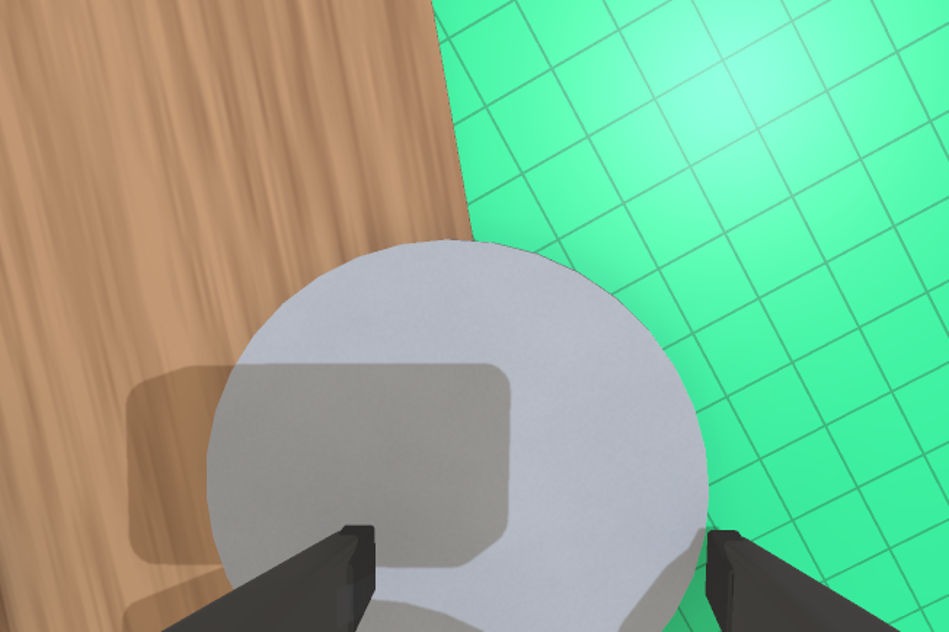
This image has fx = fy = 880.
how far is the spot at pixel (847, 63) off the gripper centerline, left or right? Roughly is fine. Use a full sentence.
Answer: The lateral offset of the spot at pixel (847, 63) from the gripper fingertips is 2 inches right.
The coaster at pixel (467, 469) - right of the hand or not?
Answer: No.
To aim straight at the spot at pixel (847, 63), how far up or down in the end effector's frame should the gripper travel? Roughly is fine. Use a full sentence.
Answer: Seen from the wrist camera, the spot at pixel (847, 63) sits off the gripper axis vertically, at 4 inches up.
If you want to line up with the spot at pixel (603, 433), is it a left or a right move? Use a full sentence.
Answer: To bring the tool in line with the spot at pixel (603, 433), nudge it right.
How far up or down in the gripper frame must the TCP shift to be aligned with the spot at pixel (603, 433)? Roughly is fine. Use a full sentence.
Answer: In the end effector frame, the vertical misalignment between the approach axis and the spot at pixel (603, 433) is 1 inch up.
